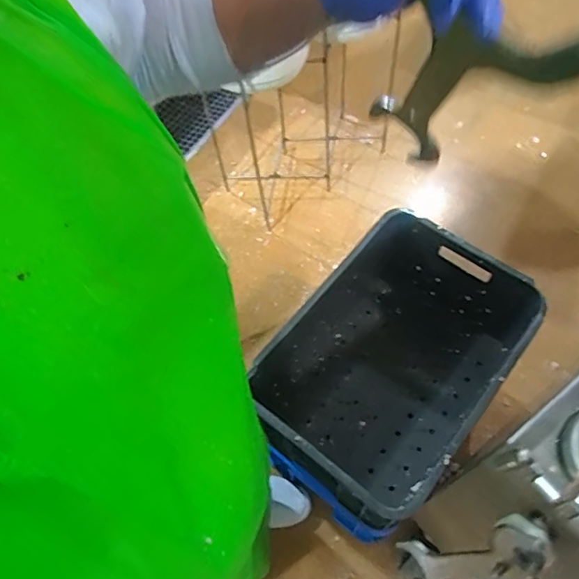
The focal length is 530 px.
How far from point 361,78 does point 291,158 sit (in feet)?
1.101

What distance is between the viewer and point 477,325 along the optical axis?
1186 mm

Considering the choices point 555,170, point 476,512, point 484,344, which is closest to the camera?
point 476,512

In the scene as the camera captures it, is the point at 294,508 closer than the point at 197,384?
No

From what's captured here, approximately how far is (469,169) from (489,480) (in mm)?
1083

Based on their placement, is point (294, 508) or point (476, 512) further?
point (294, 508)

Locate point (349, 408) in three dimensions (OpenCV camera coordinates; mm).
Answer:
(128, 255, 1122)

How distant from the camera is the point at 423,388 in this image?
1.140 meters

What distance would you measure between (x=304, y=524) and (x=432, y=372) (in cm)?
47.6

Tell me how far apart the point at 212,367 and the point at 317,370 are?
2.947 ft

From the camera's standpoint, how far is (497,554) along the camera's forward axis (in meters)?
0.473

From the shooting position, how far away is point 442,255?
3.531 ft

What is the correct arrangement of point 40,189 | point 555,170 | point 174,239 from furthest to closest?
point 555,170, point 174,239, point 40,189

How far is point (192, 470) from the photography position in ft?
0.954

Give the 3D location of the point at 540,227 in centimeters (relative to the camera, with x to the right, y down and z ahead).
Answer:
(79.8, -19.6, 166.5)

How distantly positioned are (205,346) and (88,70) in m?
0.148

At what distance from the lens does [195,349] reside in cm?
28.3

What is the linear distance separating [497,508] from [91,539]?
3.305 ft

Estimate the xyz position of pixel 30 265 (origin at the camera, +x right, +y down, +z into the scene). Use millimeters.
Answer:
(-94, -9, 191)

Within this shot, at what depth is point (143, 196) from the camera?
0.238 m

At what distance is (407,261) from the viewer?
1.198 meters

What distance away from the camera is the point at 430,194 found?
5.761 ft

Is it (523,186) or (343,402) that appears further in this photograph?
(523,186)
